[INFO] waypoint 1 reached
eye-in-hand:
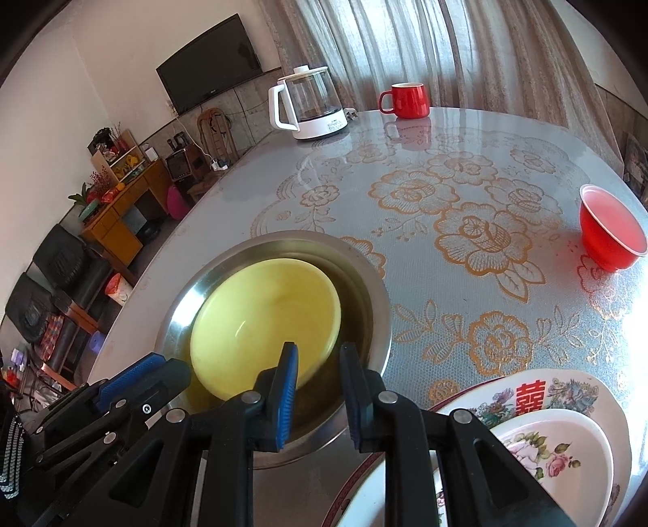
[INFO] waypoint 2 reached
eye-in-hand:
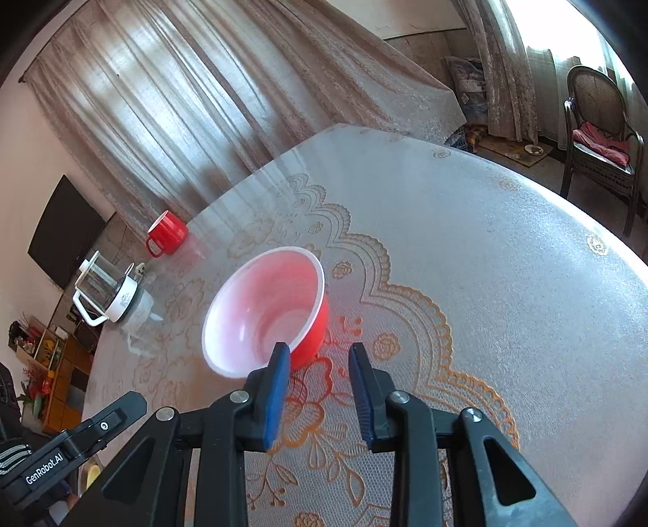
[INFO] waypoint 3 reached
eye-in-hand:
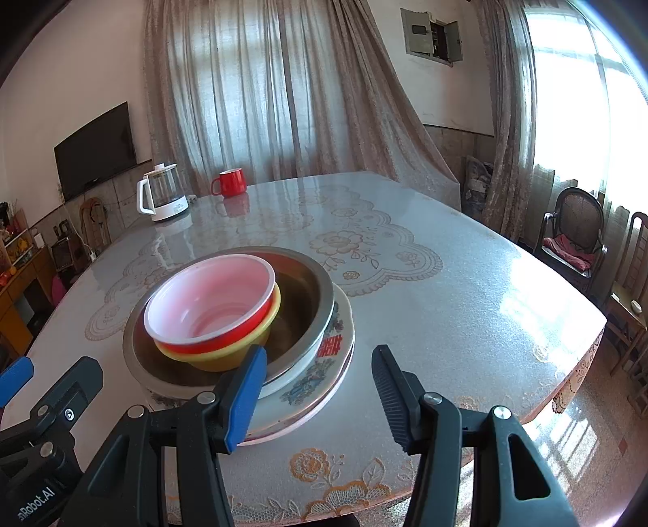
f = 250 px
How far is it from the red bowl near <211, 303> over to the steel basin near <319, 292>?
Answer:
11.7 cm
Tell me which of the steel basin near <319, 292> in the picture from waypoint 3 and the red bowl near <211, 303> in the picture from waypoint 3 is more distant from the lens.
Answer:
The red bowl
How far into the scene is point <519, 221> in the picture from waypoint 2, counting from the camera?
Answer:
16.9 cm
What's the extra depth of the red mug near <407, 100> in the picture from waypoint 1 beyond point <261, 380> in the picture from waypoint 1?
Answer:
34.3 cm
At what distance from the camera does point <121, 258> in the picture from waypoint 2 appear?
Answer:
160.6 cm
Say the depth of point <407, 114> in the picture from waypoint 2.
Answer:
121.3 cm
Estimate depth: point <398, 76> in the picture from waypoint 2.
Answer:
112.8 cm
